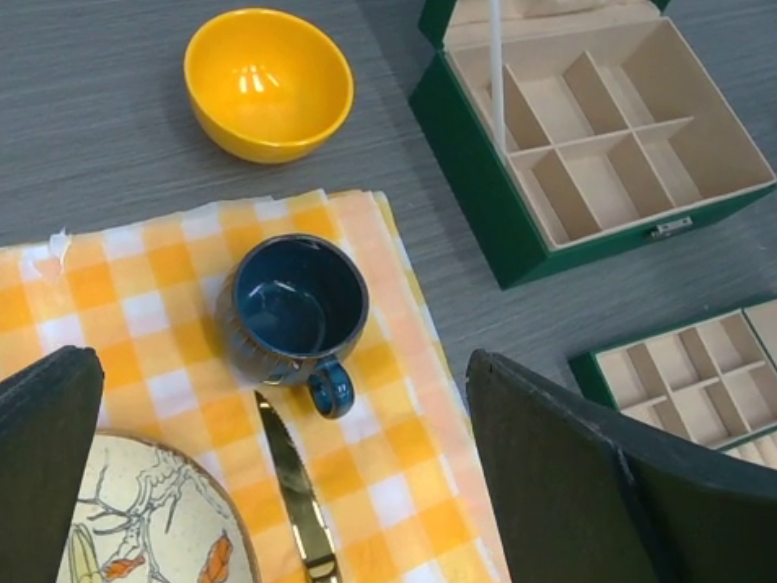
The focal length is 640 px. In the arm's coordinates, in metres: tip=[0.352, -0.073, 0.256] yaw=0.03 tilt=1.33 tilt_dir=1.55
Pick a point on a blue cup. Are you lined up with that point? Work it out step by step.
Blue cup: pixel (292, 300)
Going straight down, the gripper lands at: (203, 488)
Offset right in the picture ≈ 0.051 m
Offset up in the picture ≈ 0.120 m
Picture right, in the arm's axes = (cos(yaw), sin(yaw)) = (cos(0.03), sin(0.03)) = (1.000, 0.030)
Picture up, in the arm's axes = (-sin(yaw), cos(yaw)) = (-0.030, 1.000)
Move = offset right × picture right + offset up × picture up = 0.051 × (1.000, 0.030) + 0.120 × (-0.030, 1.000) = (0.047, 0.122) m
New position = tip + move = (0.352, -0.073) + (0.047, 0.122) = (0.399, 0.049) m
Distance to move = √(0.047² + 0.122²) = 0.131 m
Lined up (within 0.02 m)? 0.131 ≥ 0.02, so no
